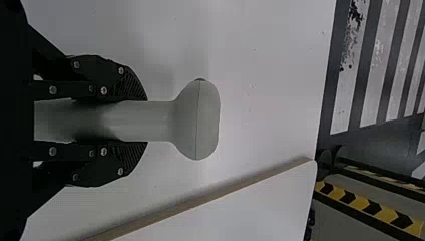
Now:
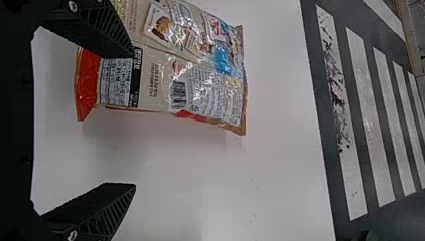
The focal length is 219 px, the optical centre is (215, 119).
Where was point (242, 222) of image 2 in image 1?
[234, 81]
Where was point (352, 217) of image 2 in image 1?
[332, 131]
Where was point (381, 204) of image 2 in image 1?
[361, 125]
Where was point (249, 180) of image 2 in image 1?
[248, 40]
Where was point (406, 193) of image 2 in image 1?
[387, 118]
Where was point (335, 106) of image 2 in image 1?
[351, 20]
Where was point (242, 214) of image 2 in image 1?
[235, 73]
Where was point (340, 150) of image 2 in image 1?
[341, 69]
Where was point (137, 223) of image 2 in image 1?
[120, 48]
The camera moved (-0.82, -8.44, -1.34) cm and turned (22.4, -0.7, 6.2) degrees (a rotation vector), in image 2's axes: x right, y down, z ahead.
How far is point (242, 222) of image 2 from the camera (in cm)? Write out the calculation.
In image 1: (234, 81)
Lens distortion: small
With the camera's turn undone = (234, 81) rotated by (-22.4, 0.7, -6.2) degrees = (237, 166)
Shift in y = 166 - 222 = -56 px
Pixels from centre = 166 - 119 = 47 px
Depth = (focal length * move down - pixels from centre * move ahead) / shift = (219 * (-8.44) - 47 * (-1.34)) / (-56) = (-1848.36 - (-62.98)) / (-56) = -1785.38 / (-56) = 31.9 cm
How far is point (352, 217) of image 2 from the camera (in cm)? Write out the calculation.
In image 1: (332, 131)
Lens distortion: small
With the camera's turn undone = (332, 131) rotated by (-22.4, 0.7, -6.2) degrees = (352, 209)
Shift in y = 209 - 217 = -8 px, too small to triangulate
Depth: about 199.6 cm
